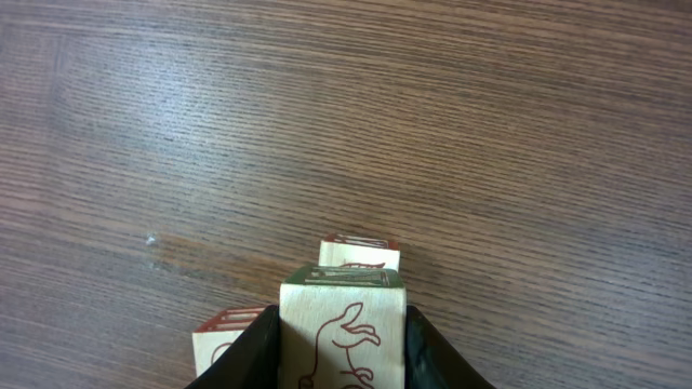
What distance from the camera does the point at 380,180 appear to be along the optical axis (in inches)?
6.32

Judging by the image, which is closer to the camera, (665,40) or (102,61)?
(665,40)

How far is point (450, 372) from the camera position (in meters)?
0.060

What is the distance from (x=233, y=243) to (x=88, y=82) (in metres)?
0.112

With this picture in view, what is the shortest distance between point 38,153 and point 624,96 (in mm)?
281

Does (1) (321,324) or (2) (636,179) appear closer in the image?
(1) (321,324)

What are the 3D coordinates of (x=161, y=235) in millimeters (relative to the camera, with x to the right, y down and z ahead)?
(-89, 20, 171)

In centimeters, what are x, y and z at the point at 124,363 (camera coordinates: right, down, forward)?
(-10.8, 8.5, 17.3)

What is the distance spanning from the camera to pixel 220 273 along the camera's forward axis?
0.168 m

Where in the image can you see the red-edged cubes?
[359, 251]

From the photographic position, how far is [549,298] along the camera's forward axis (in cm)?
15.2

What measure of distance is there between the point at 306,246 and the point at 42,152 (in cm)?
14.6

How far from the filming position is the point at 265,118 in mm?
166

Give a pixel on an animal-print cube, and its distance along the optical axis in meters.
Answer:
(343, 314), 0.084 meters

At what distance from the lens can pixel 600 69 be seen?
0.151 metres

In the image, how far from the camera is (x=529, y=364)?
15.3cm

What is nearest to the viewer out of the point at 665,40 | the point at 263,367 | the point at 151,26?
the point at 263,367

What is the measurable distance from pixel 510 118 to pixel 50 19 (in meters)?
0.233

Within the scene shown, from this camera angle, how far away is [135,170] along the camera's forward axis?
17.3cm
